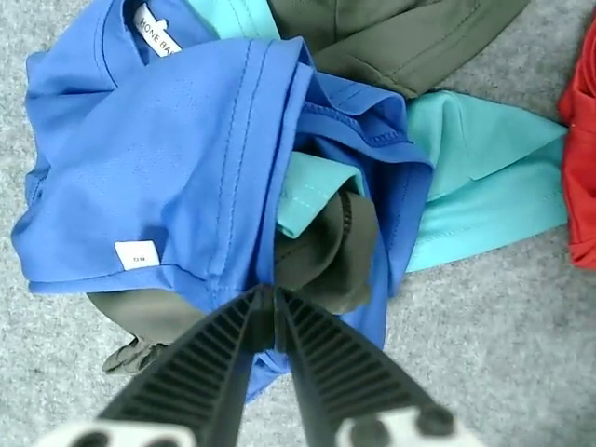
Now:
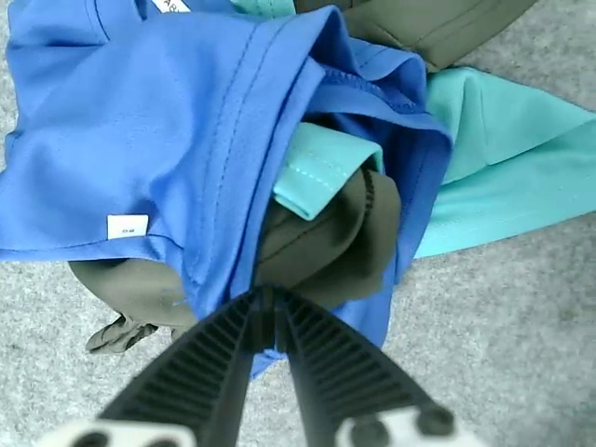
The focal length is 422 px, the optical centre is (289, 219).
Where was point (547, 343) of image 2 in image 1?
[544, 349]
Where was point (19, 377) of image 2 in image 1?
[41, 400]
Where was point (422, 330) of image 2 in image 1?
[421, 340]
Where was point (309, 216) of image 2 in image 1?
[294, 235]
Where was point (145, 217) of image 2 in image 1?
[151, 243]
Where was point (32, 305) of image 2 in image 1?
[52, 331]
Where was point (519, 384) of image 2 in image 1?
[519, 390]
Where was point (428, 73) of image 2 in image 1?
[409, 100]
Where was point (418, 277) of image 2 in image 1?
[414, 290]
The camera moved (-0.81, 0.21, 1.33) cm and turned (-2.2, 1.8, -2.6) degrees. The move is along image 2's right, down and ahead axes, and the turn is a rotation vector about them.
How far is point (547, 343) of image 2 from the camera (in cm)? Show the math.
Match in image 1: (544, 349)
Lens distortion: small
Without the rotation = (544, 349) rotated by (2.2, -1.8, 2.6) degrees = (518, 340)
Shift in x = 518 - 547 = -29 px
Pixels from centre = 518 - 289 = 229 px
Depth = (focal length * move right - pixels from centre * move ahead) / shift = (422 * (-0.81) - 229 * 1.33) / (-29) = (-341.82 - 304.57) / (-29) = -646.39 / (-29) = 22.3 cm
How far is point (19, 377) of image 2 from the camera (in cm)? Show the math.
Match in image 1: (41, 400)
Lens distortion: small
Without the rotation = (41, 400) rotated by (2.2, -1.8, 2.6) degrees = (19, 373)
Shift in y = 373 - 377 = -4 px, too small to triangulate
Depth ~ 24.6 cm
